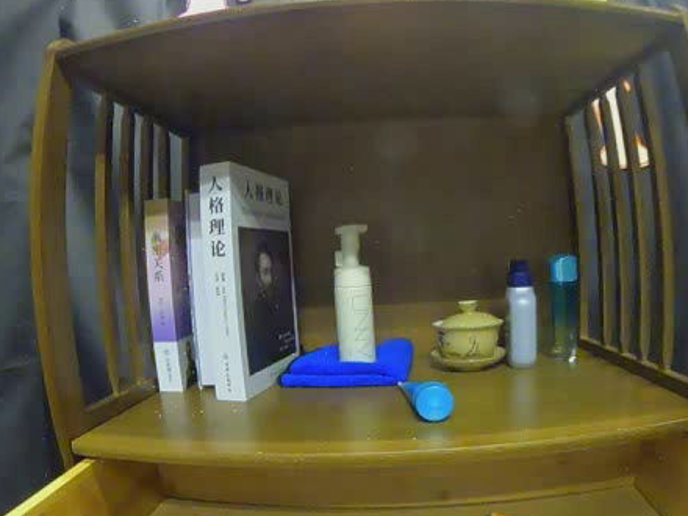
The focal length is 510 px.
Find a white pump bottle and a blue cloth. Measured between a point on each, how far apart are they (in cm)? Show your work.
White pump bottle: at (352, 275), depth ≈ 58.9 cm
Blue cloth: at (318, 369), depth ≈ 55.4 cm
Offset in the image plane ≈ 12.5 cm
Depth offset = 58.9 − 55.4 = 3.5 cm
Distance = √(offset in the image plane² + depth offset²) = √(12.5² + 3.5²) = 13.0 cm
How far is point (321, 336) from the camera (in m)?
0.705
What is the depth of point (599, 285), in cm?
57.3
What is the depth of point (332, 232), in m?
0.687
